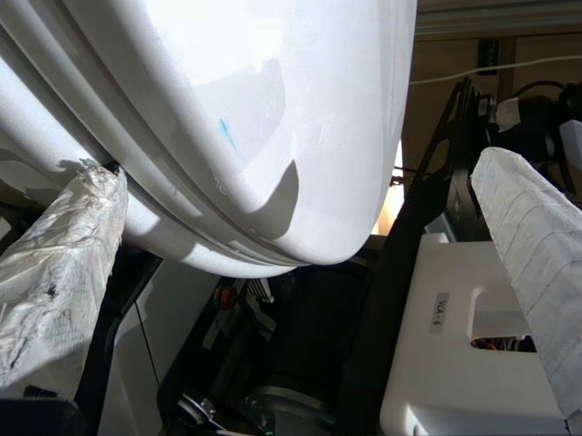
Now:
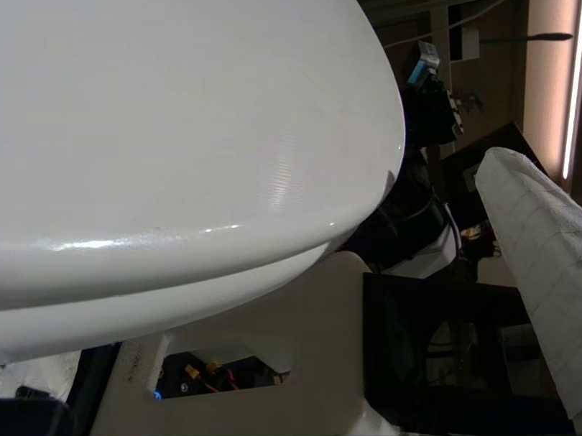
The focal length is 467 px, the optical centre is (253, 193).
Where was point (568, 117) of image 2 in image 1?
out of view
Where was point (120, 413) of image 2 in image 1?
[430, 350]
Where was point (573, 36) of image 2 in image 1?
out of view
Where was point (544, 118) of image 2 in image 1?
out of view
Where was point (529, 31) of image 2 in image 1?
out of view
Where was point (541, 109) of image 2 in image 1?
out of view
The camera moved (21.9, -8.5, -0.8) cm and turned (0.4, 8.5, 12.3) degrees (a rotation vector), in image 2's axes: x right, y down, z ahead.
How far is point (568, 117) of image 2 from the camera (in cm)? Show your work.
Match in image 1: out of view, so can't triangulate
Depth ≈ 140.4 cm
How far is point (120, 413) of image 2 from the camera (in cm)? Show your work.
Match in image 1: (430, 350)
Lens distortion: small
Corrected for the turn = (430, 350) rotated by (-0.4, -8.5, -12.3) degrees = (383, 314)
Disparity in x = 383 - 120 = 263 px
Pixels from centre = 383 - 253 = 130 px
Depth = (focal length × move right - pixels from centre × move ahead) / disparity = (467 × 21.9 - 130 × (-0.8)) / 263 = (10227.3 - (-104)) / 263 = 10331.3 / 263 = 39.3 cm
